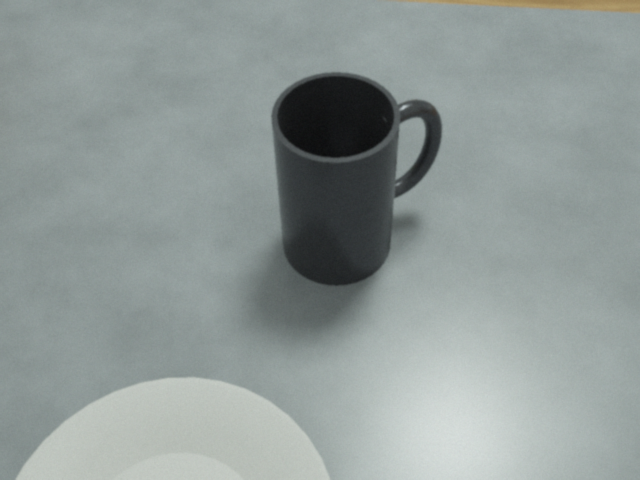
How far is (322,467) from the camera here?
40.0cm

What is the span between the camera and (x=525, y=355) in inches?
17.96

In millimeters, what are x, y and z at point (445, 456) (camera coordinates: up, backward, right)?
(-109, -422, 63)

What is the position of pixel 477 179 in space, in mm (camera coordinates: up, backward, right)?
(39, -535, 101)

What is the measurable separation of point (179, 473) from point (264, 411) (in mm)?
52

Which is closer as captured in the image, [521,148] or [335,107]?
[335,107]

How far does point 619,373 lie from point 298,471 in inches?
7.15

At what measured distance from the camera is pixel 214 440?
0.42 metres

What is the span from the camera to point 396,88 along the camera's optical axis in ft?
1.93

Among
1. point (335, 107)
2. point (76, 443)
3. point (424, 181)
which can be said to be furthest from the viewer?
point (424, 181)

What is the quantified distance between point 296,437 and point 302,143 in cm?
16.4

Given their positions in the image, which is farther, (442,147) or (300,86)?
(442,147)

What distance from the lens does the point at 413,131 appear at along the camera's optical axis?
56.3 cm

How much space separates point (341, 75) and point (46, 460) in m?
0.24

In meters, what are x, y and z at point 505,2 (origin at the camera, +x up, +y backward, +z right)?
(0.497, -1.748, 0.389)

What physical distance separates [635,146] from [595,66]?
3.16 inches

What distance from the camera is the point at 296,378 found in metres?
0.45

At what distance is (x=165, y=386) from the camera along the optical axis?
429mm

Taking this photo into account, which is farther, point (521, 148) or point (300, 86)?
point (521, 148)

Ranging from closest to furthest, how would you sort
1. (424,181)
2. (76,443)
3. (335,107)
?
(76,443), (335,107), (424,181)

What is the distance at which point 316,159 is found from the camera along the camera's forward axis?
15.96 inches

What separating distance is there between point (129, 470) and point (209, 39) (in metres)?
0.34

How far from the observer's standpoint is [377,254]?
47.9cm
